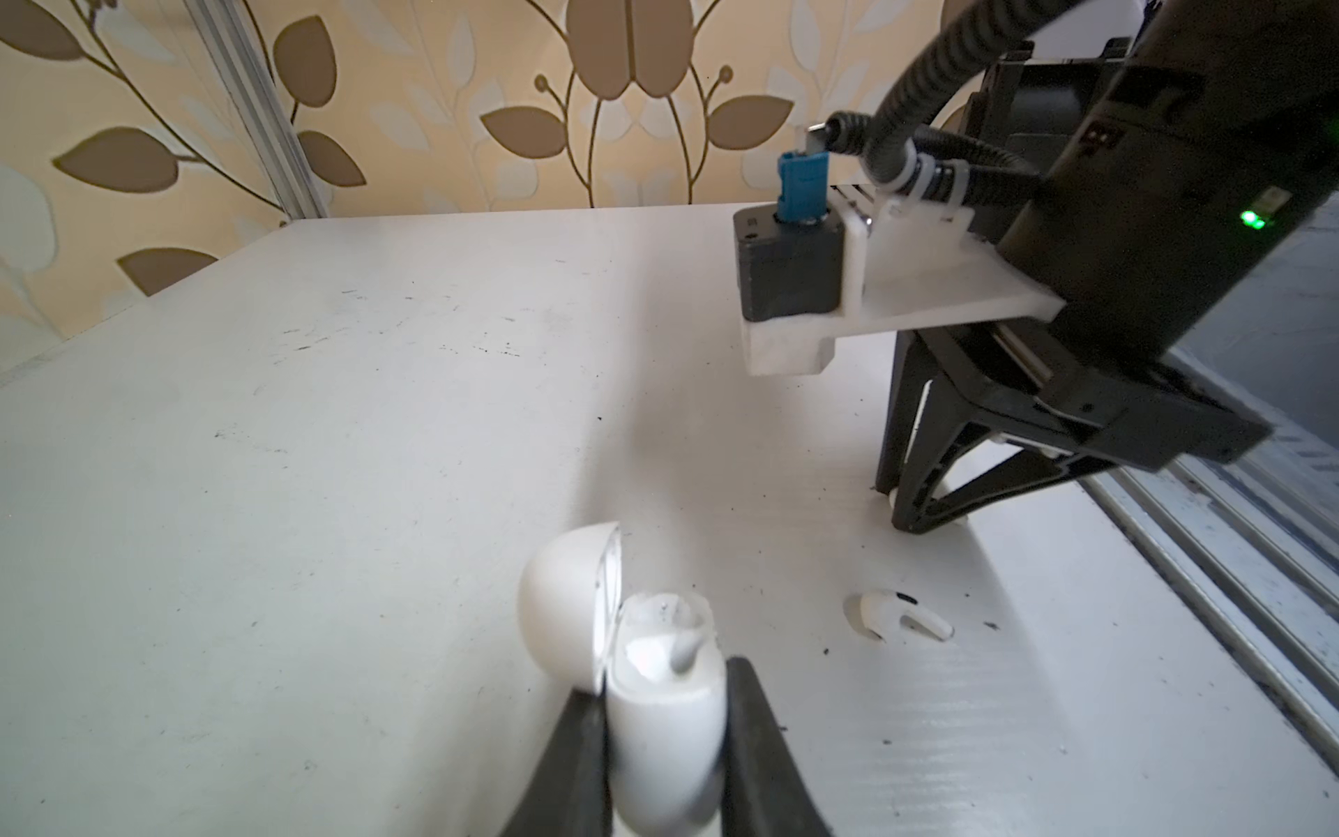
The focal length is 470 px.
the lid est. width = 18 mm.
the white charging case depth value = 78 mm.
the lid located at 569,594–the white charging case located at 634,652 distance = 14 mm.
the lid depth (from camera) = 81 mm.
